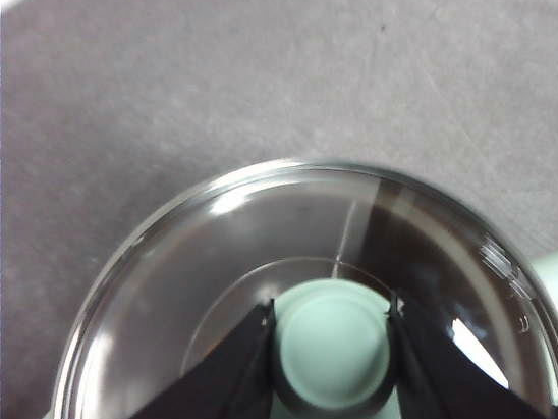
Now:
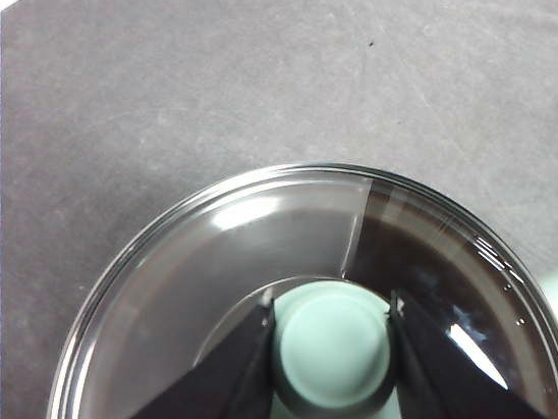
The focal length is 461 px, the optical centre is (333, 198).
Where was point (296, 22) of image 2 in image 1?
[309, 6]
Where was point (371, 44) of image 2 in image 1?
[382, 28]
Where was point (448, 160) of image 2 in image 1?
[454, 146]
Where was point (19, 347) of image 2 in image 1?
[36, 314]
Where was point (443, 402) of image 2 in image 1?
on the gripper
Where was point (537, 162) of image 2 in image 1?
[544, 150]
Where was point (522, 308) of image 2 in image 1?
moved
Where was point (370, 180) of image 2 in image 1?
moved
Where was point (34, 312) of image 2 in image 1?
[50, 282]
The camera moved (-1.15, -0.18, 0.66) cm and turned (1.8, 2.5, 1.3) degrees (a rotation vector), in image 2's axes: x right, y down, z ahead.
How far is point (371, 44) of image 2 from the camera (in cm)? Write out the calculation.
Same point in image 1: (382, 28)
Lens distortion: small
Without the rotation = (382, 28) rotated by (-1.8, -2.5, -1.3) degrees = (358, 44)
Parallax in x = 358 - 371 = -13 px
Pixels from centre = 358 - 333 = 25 px
Depth = (focal length * move right - pixels from centre * move ahead) / parallax = (461 * (-1.15) - 25 * 0.66) / (-13) = (-530.15 - 16.5) / (-13) = -546.65 / (-13) = 42.0 cm
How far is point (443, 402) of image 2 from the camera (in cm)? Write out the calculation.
Same point in image 1: it moves with the camera, so can't triangulate
Estimated depth: about 7.6 cm
